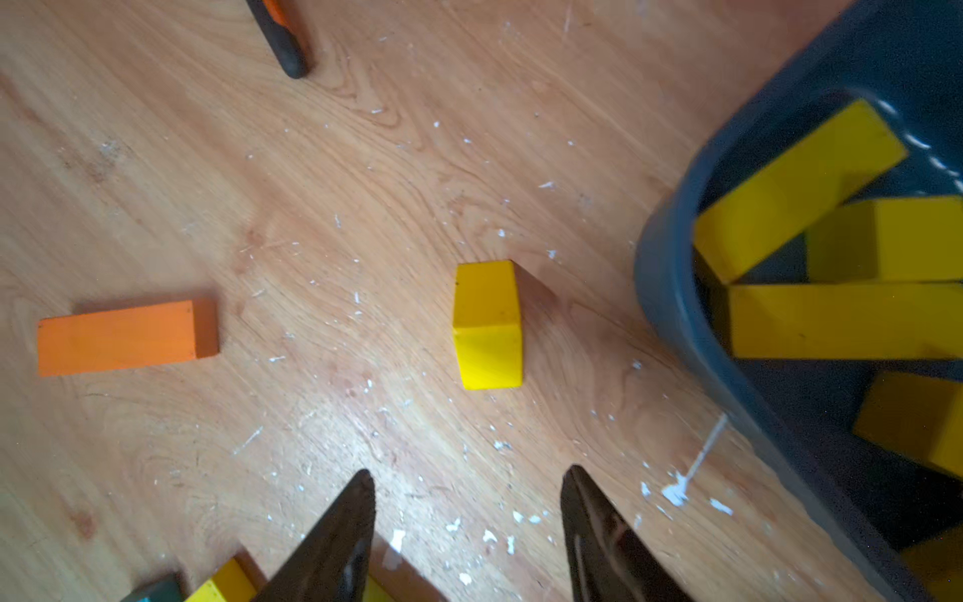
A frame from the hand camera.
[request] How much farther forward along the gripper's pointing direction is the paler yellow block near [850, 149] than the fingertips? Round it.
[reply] roughly 9 cm
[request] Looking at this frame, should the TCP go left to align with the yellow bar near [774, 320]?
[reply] no
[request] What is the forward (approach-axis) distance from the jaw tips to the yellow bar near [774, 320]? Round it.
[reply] roughly 6 cm
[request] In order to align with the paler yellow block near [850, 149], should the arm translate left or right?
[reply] right
